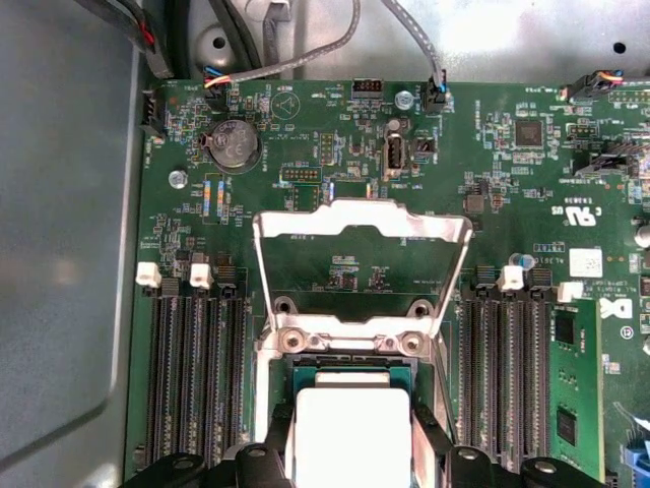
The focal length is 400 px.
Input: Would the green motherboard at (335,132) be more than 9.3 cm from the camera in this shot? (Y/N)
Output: Y
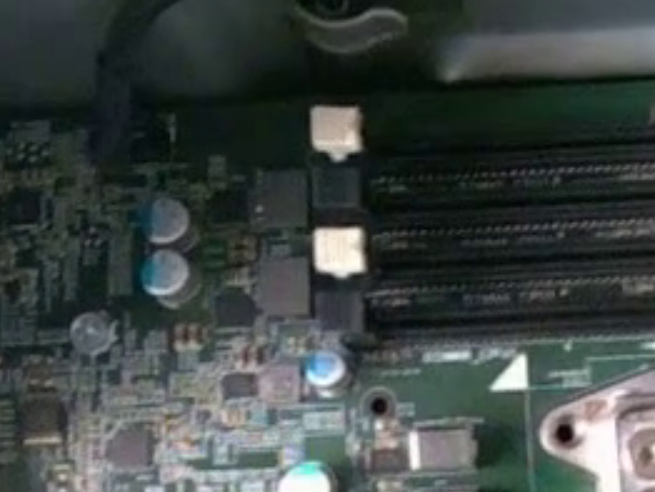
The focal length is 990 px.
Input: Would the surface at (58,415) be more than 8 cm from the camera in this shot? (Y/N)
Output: Y
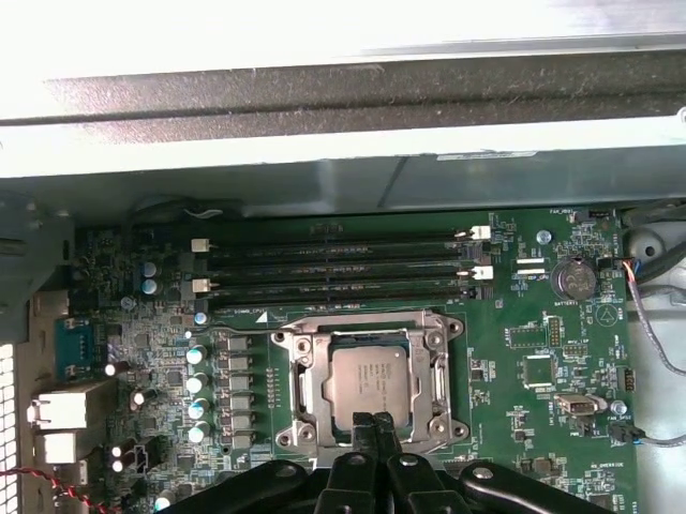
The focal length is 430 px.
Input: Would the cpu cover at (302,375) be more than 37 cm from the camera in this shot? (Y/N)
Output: N
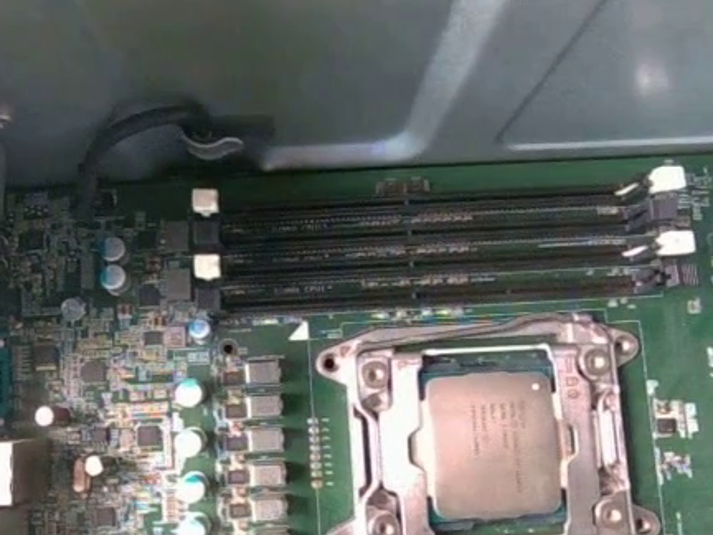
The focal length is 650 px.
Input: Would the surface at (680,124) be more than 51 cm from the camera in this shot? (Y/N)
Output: N
